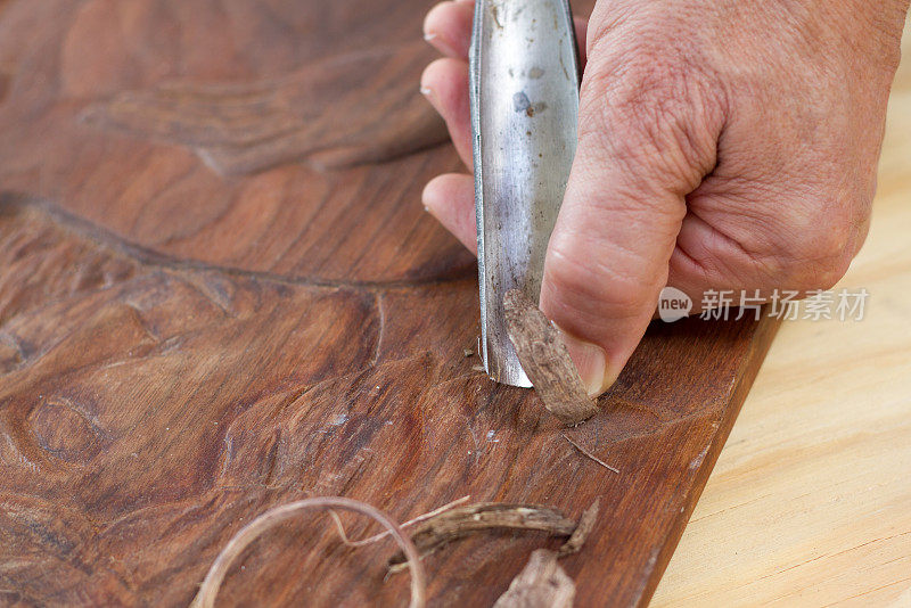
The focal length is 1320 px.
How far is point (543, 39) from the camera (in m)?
0.31
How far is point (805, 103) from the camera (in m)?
0.27
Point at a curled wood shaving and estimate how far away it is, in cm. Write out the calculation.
Position in the image: (483, 520)
Edge pixels: (390, 559), (572, 520)
Apparent size = √((572 - 390)² + (559 - 520)²) = 186 px
Actual size ≈ 3.6 cm
Distance from the camera = focal length · actual size / apparent size = 1320 · 3.6 / 186 = 25.5 cm
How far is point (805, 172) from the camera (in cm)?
27.0
